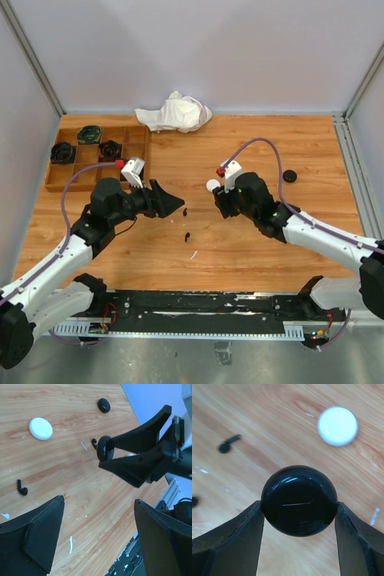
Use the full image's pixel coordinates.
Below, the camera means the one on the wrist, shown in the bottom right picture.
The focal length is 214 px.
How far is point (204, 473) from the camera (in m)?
0.26
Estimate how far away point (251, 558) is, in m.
0.11
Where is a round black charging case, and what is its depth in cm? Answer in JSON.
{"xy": [298, 500], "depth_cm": 12.7}
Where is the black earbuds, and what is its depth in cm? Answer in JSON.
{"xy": [229, 443], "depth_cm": 26.7}
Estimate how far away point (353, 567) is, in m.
0.09
